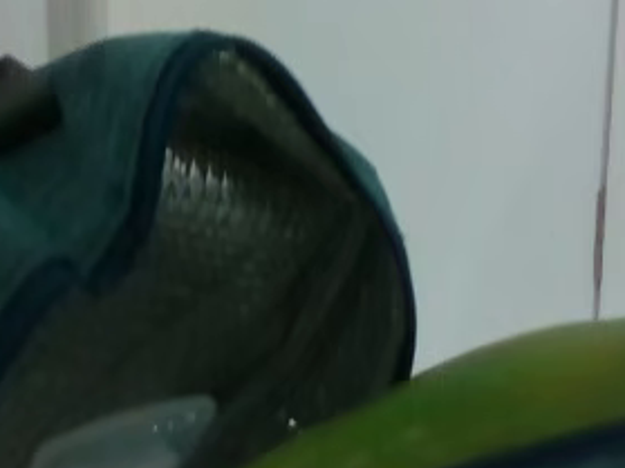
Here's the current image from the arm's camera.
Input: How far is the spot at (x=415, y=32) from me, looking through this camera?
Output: About 67.6 cm from the camera.
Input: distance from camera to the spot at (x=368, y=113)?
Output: 72.0 cm or so.
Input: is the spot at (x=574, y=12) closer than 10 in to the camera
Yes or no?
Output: No
